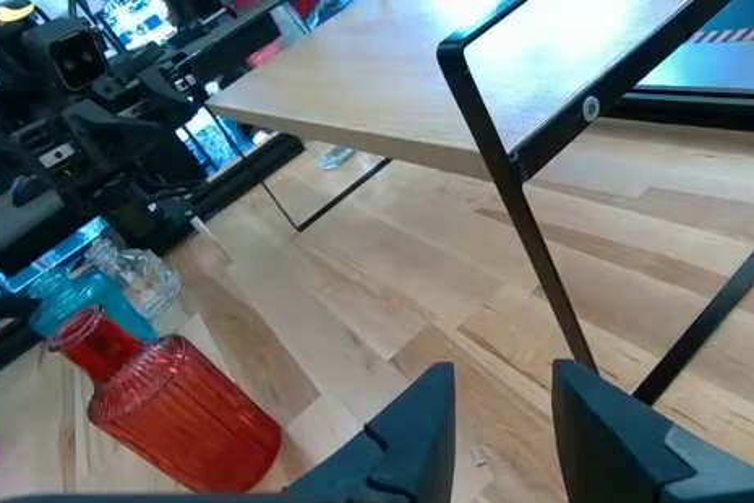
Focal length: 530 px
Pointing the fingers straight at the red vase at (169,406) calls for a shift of 6.2 in to the left and 3.7 in down.
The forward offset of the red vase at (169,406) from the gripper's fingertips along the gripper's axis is 5.3 in.
